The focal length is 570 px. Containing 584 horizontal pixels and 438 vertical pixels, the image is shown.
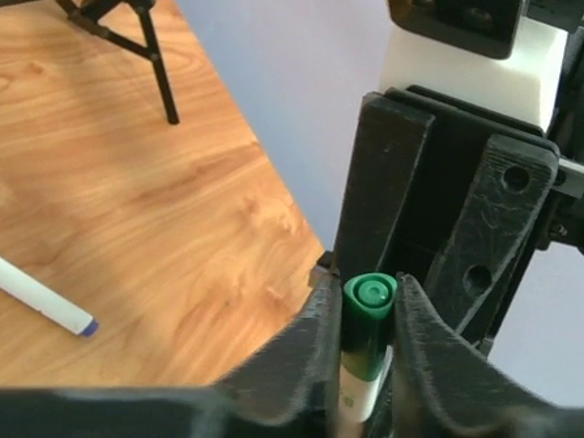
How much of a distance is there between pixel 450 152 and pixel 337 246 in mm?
47

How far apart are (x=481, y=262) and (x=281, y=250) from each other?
435 mm

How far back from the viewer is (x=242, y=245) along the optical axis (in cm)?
53.9

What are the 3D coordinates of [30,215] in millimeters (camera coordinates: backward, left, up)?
(-358, 152, 2)

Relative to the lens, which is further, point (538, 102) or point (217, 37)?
point (217, 37)

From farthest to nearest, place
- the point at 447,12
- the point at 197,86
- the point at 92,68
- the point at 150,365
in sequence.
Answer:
1. the point at 197,86
2. the point at 92,68
3. the point at 150,365
4. the point at 447,12

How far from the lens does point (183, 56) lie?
61.0cm

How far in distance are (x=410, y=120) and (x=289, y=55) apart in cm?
54.1

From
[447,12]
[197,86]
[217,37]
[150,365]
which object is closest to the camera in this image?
[447,12]

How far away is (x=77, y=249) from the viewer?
0.376m

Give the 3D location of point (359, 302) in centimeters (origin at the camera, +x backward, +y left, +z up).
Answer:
(-12.8, -1.6, -1.9)

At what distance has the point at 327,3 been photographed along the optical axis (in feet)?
2.147

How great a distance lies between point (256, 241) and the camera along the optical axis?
1.849 ft

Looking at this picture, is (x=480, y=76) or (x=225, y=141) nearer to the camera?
(x=480, y=76)

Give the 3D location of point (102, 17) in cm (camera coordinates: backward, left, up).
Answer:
(-51.7, 16.1, 17.5)

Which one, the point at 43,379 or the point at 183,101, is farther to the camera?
the point at 183,101

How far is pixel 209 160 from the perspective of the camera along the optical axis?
1.833 ft

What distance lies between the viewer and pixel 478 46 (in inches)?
6.62

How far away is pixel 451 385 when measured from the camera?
77 millimetres

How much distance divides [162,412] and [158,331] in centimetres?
37.8

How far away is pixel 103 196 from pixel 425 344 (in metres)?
0.358

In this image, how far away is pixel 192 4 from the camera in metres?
0.699

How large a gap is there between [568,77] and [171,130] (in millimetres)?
373
